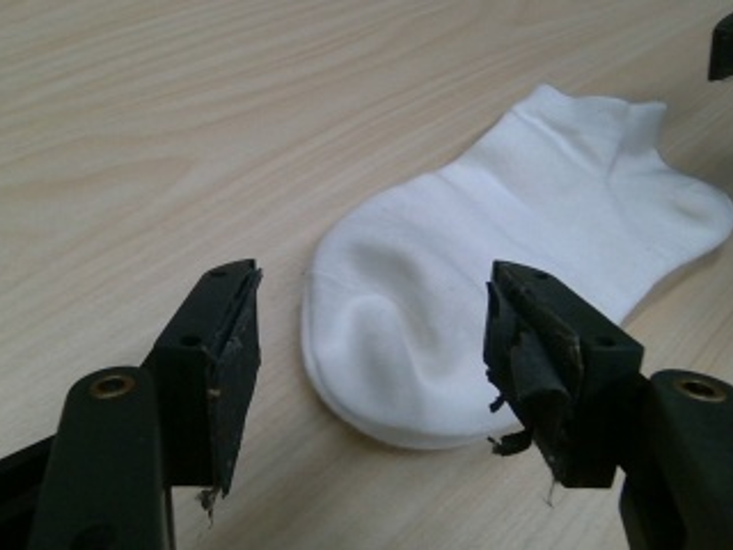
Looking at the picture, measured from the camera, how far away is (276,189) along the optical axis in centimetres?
17.2

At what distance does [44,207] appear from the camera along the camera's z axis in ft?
0.483

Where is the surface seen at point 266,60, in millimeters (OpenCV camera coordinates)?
(-43, -92, 211)

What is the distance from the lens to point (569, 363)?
73 millimetres

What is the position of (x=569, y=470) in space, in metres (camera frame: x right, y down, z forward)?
(0.028, 0.027, 0.070)

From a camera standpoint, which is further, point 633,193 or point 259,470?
point 633,193

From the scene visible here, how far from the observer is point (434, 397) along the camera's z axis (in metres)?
0.131

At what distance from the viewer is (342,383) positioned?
5.22 inches

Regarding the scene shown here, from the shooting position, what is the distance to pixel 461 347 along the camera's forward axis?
5.29 inches

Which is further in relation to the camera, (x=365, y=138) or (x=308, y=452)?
(x=365, y=138)

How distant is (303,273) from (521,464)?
8.3 cm

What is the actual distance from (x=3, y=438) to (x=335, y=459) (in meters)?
0.080

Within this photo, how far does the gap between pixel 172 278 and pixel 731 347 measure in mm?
189

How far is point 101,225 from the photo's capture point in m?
0.148

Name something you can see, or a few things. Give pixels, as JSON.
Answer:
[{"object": "sock", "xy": [489, 264]}]

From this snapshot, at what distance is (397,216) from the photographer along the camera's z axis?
0.164 metres

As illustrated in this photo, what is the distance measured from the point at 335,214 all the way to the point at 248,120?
5.4 centimetres

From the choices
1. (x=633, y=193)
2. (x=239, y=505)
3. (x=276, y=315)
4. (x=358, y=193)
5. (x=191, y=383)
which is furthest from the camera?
(x=633, y=193)
